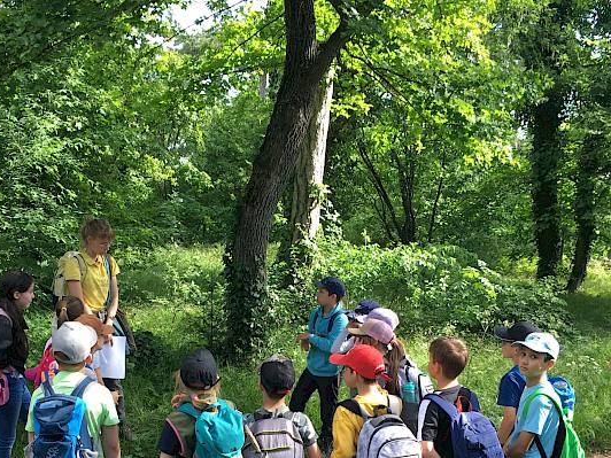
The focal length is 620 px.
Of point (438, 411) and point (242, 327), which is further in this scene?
point (242, 327)

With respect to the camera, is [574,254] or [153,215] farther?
[574,254]

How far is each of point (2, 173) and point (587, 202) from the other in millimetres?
14473

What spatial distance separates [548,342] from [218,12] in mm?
7510

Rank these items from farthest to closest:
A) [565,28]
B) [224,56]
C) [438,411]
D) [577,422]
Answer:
[565,28] > [224,56] > [577,422] > [438,411]

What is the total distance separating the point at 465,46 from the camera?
12352 mm

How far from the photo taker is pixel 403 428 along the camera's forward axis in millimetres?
3048

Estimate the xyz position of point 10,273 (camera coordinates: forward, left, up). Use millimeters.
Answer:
(4319, 2112, -321)

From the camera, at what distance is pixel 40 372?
4.43 metres

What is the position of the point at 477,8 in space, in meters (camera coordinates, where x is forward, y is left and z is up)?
(11.19, -3.01, 3.88)

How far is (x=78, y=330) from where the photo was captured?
3340 mm

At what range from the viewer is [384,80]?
10.2 m

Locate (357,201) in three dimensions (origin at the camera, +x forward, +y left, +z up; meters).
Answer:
(23.01, -1.89, 1.01)

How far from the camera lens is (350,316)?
5.00 m

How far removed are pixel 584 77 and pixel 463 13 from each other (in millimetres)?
6997

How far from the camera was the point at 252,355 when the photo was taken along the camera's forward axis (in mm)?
8049

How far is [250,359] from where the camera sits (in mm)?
8009

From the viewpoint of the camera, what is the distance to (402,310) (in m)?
11.3

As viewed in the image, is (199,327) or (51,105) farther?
(51,105)

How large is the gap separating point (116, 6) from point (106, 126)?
5.74 metres

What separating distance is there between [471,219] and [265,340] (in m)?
14.9

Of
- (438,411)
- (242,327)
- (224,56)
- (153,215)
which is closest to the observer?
(438,411)

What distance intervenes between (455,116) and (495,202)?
11.6 metres
